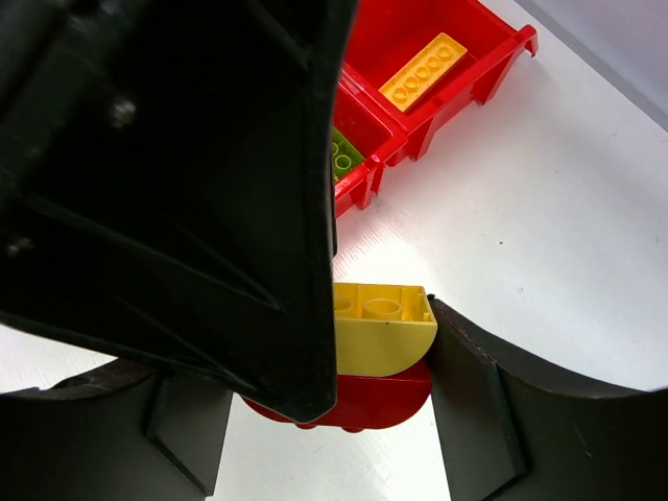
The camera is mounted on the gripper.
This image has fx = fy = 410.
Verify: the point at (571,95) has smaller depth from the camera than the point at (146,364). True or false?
False.

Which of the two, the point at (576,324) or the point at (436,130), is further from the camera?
point at (436,130)

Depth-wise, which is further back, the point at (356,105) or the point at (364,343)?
point at (356,105)

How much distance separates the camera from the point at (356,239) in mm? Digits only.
344

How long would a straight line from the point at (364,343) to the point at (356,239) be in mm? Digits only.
225

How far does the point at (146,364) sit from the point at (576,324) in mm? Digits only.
337

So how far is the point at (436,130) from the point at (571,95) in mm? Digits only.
138

